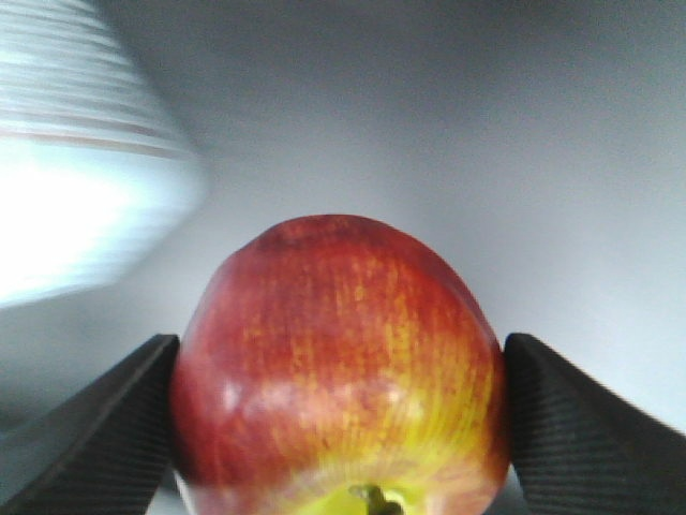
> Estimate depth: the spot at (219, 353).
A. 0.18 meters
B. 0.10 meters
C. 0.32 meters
B. 0.10 meters
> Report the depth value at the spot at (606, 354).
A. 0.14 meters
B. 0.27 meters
B. 0.27 meters
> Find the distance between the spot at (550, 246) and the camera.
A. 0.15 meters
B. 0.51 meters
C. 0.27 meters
C. 0.27 meters
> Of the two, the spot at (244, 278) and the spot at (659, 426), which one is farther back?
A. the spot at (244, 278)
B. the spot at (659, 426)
A. the spot at (244, 278)
